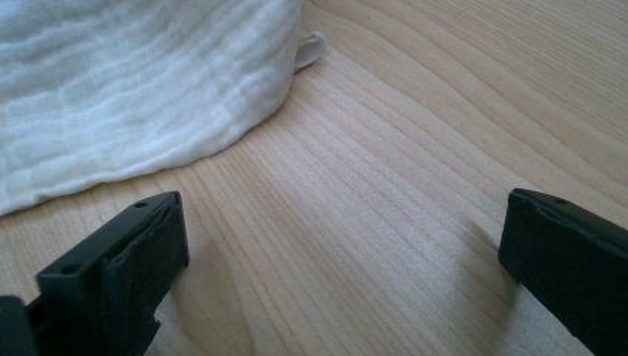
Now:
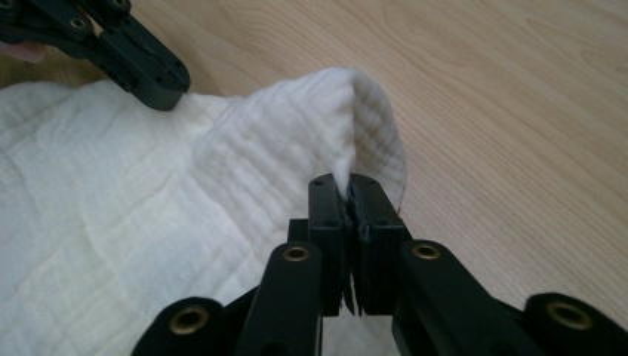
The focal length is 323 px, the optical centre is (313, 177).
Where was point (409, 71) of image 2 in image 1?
out of view
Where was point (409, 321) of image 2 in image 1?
on the gripper
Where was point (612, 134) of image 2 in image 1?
out of view
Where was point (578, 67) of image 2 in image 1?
out of view
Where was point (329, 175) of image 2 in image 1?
moved
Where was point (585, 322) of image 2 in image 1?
on the gripper
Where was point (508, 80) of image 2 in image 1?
out of view
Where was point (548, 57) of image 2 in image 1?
out of view
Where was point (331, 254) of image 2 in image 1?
on the gripper
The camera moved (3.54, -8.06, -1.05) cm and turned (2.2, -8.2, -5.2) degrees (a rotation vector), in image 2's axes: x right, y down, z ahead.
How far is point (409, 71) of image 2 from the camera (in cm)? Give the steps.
Same point in image 1: out of view, so can't triangulate
Depth ≈ 19.6 cm
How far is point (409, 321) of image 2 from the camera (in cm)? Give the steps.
Same point in image 1: it moves with the camera, so can't triangulate
Depth ≈ 6.8 cm
